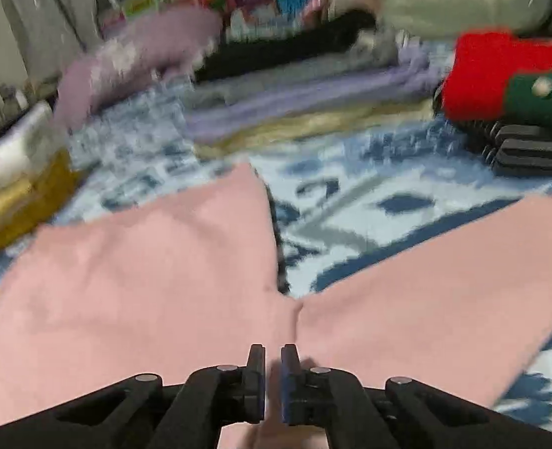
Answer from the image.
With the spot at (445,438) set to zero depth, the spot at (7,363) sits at 17 centimetres.
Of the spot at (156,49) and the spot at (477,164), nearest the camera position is the spot at (477,164).
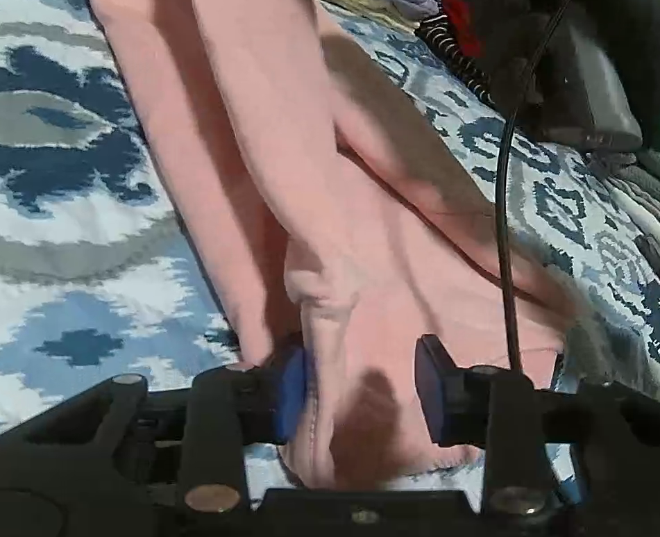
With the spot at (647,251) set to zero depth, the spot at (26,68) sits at -33 centimetres.
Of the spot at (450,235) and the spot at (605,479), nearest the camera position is the spot at (605,479).
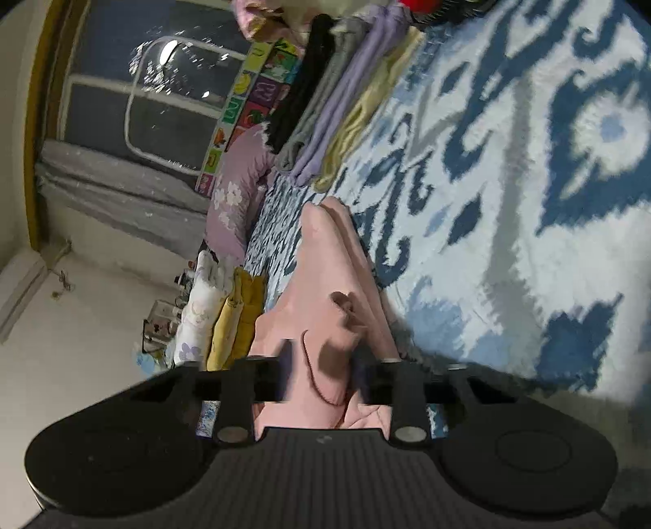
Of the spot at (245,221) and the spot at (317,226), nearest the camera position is the spot at (317,226).
